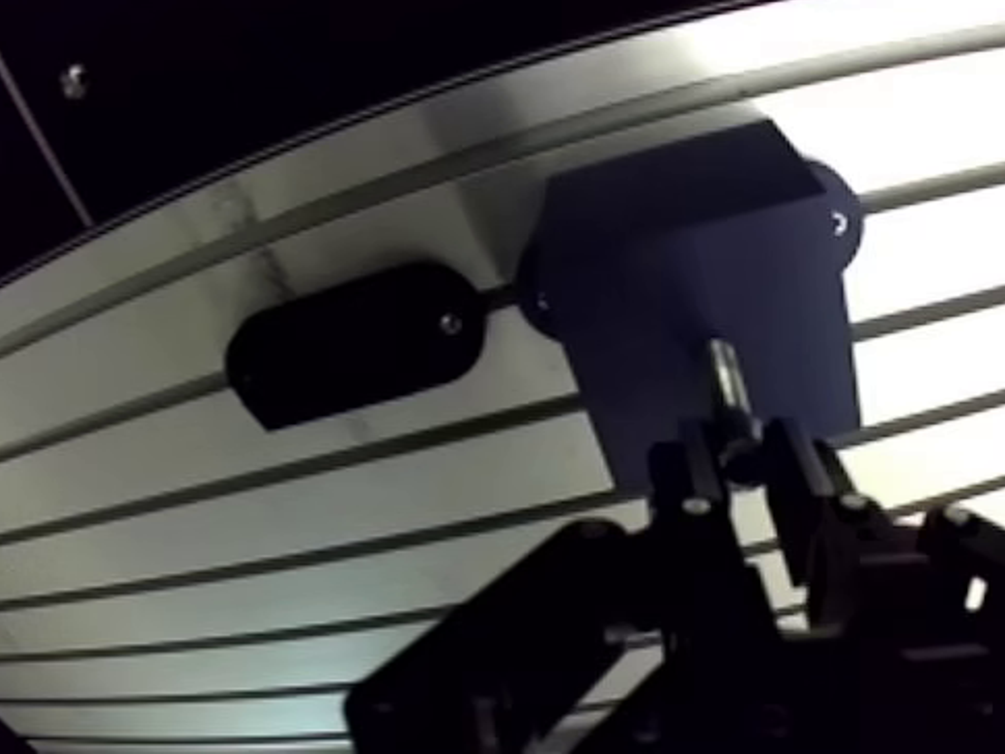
1. Now determine: the dark blue block or the slotted table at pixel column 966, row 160, which is farther from the camera?
a) the dark blue block
b) the slotted table
b
2. What width must the gripper clear to close on the black oval holder?
a) 0.02 meters
b) 0.01 meters
c) 0.04 meters
d) 0.08 meters
c
3. Please report the distance between the lens and the black oval holder.
a) 0.14 meters
b) 0.27 meters
c) 0.08 meters
b
4. Can you estimate how far the dark blue block at pixel column 657, row 245 is from the black oval holder at pixel column 347, row 344?
a) 0.13 meters
b) 0.07 meters
c) 0.24 meters
a
